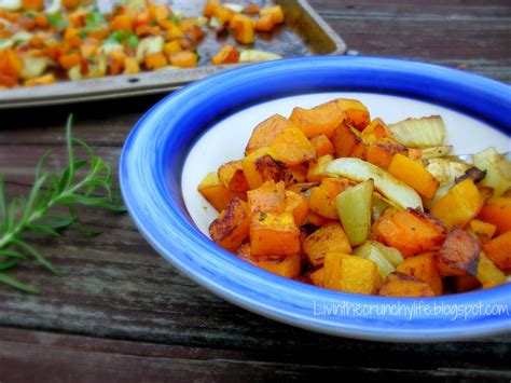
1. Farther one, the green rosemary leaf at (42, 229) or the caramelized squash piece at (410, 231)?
The green rosemary leaf.
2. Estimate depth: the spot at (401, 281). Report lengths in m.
0.308 m.
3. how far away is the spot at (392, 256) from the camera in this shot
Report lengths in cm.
33.2 cm.
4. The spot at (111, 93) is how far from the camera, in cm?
49.4 cm.
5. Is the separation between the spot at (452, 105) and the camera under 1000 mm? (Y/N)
Y.
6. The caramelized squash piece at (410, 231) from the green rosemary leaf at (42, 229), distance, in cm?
17.3 cm.
